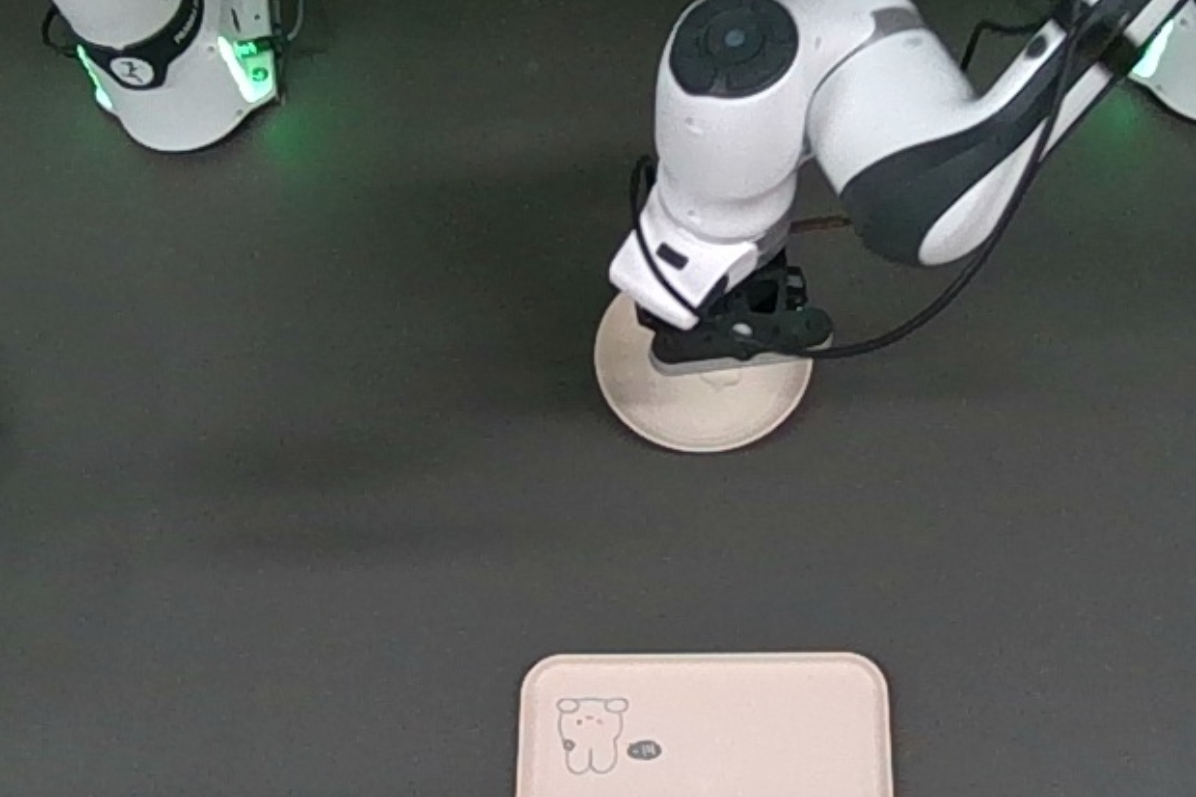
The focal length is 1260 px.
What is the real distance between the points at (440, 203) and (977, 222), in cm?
67.7
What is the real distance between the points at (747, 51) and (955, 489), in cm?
53.7
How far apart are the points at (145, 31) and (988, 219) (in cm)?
82.3
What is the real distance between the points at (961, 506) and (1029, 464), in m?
0.075
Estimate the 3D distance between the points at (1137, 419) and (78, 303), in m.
0.998
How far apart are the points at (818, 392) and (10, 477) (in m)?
0.743
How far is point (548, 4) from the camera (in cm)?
130.1
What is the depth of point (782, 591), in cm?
108.4
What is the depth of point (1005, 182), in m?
0.696
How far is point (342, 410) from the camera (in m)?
1.161
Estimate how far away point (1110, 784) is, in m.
1.014
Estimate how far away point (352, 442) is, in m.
1.149
